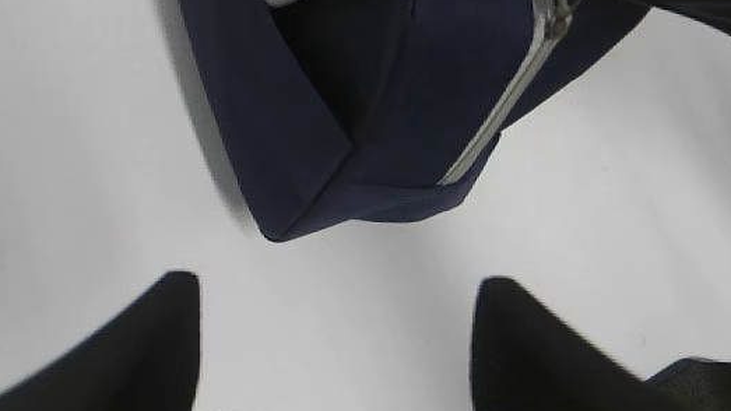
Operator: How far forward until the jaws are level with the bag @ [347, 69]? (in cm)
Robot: 18.3 centimeters from the fingertips.
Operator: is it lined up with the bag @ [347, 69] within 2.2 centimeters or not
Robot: yes
